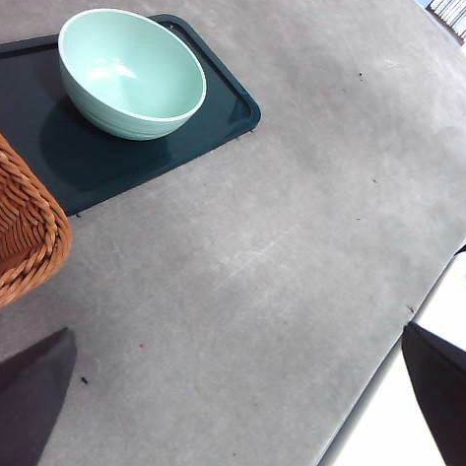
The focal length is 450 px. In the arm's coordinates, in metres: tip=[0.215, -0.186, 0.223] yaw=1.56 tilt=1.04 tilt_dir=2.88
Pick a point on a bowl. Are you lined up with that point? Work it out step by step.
Bowl: pixel (133, 79)
Going straight down, the gripper lands at: (115, 461)
Offset right in the image ≈ -0.039 m (measured parallel to the ground, though from here the point appears right of the landing spot)
Offset up in the image ≈ 0.325 m
Image right, in the arm's axes = (cos(yaw), sin(yaw)) = (cos(1.56), sin(1.56)) = (0.011, 1.000)
Image up, in the arm's axes = (-sin(yaw), cos(yaw)) = (-1.000, 0.011)
Move = offset right * image right + offset up * image up = -0.039 * (0.011, 1.000) + 0.325 * (-1.000, 0.011) = (-0.325, -0.035) m
Goal = tip + move = (0.215, -0.186) + (-0.325, -0.035) = (-0.110, -0.221) m
Distance to move = sqrt((-0.325)^2 + (-0.035)^2) = 0.327 m
Lined up (within 0.02 m)? 0.327 >= 0.02, so no
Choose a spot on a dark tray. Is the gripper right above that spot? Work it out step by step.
Dark tray: pixel (86, 166)
Going straight down, the gripper lands at: (115, 461)
Offset right in the image ≈ -0.059 m
Offset up in the image ≈ 0.210 m
Image right, in the arm's axes = (cos(yaw), sin(yaw)) = (cos(1.56), sin(1.56)) = (0.011, 1.000)
Image up, in the arm's axes = (-sin(yaw), cos(yaw)) = (-1.000, 0.011)
Move = offset right * image right + offset up * image up = -0.059 * (0.011, 1.000) + 0.210 * (-1.000, 0.011) = (-0.211, -0.057) m
Goal = tip + move = (0.215, -0.186) + (-0.211, -0.057) = (0.004, -0.243) m
Distance to move = sqrt((-0.211)^2 + (-0.057)^2) = 0.219 m
Lined up (within 0.02 m)? 0.219 >= 0.02, so no
